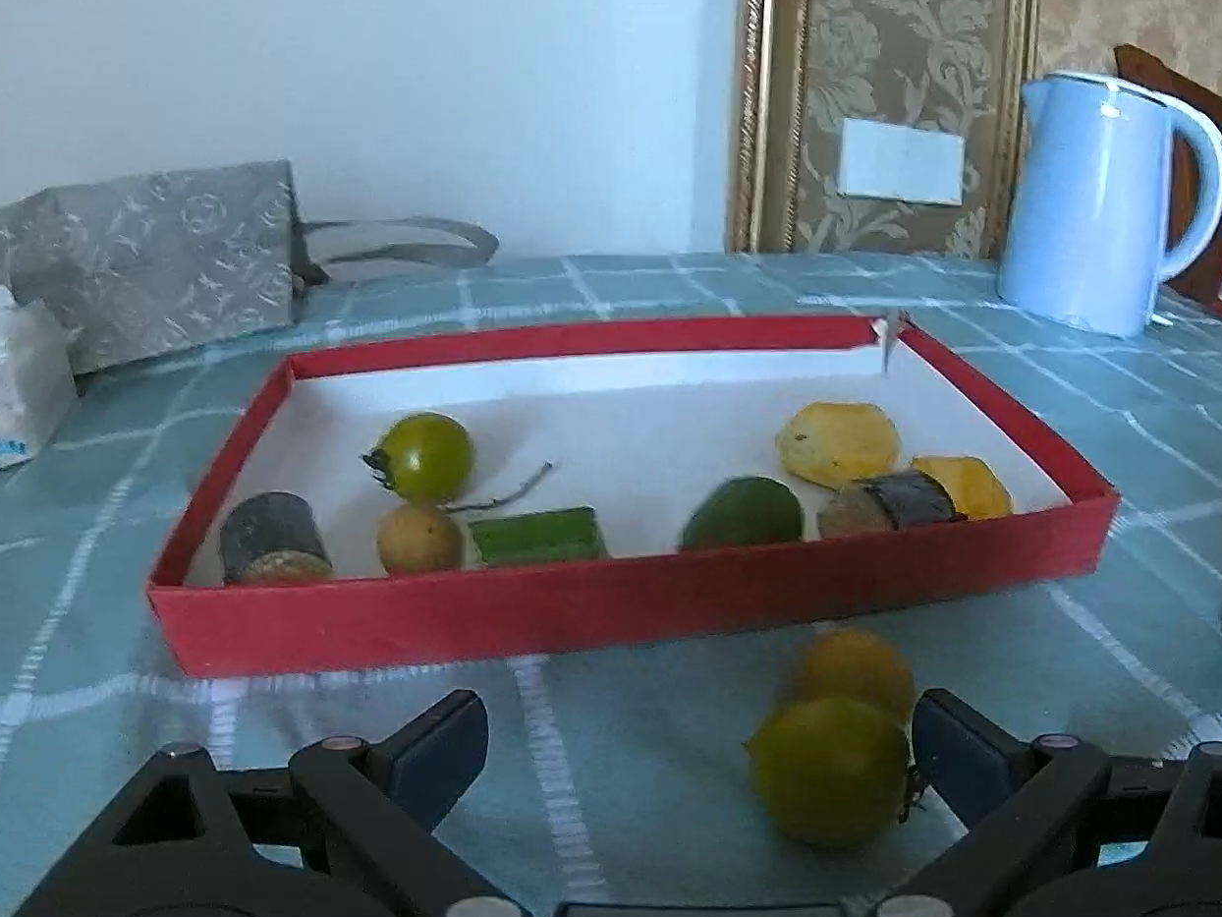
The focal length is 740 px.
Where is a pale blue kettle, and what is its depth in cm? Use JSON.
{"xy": [1087, 257], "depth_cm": 55.4}
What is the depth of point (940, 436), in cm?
33.6
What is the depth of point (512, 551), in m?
0.19
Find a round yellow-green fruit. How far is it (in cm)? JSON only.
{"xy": [831, 763], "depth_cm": 14.4}
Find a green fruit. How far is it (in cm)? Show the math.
Location: (749, 510)
Edges: (692, 515), (801, 507)
Size in the image = sqrt((801 - 692)^2 + (515 - 507)^2) = 109 px
True size: about 3.4 cm
Depth = focal length * true size / size in the image = 740 * 3.4 / 109 = 23.1 cm
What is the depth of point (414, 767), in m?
0.10
